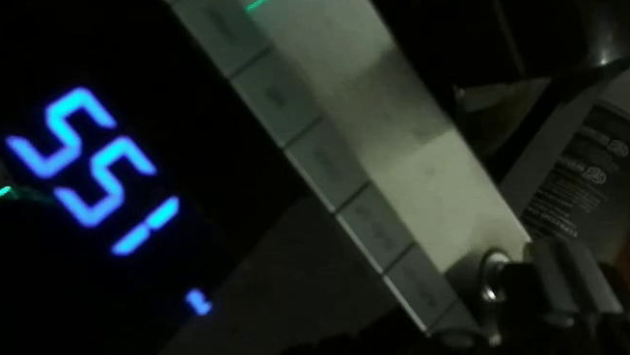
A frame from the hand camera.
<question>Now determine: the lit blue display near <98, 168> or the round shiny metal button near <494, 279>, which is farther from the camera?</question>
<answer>the round shiny metal button</answer>
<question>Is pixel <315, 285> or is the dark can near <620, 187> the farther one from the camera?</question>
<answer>the dark can near <620, 187></answer>
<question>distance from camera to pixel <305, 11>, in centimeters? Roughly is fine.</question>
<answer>15 centimetres</answer>
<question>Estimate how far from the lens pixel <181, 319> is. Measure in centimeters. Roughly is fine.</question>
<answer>13 centimetres</answer>
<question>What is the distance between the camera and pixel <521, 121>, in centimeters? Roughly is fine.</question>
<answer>28 centimetres</answer>
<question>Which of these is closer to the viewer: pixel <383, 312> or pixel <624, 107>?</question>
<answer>pixel <383, 312></answer>
